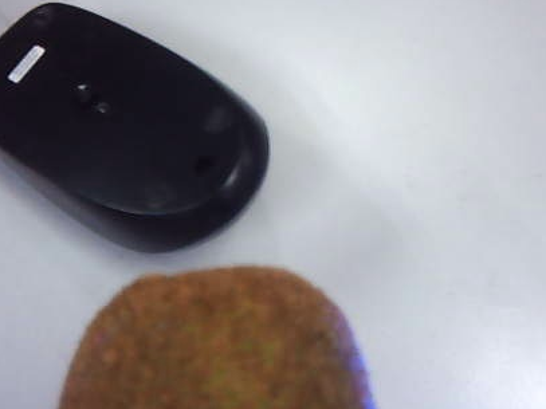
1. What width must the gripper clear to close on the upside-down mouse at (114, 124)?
about 5.1 centimeters
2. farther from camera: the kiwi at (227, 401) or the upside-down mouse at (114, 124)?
the upside-down mouse
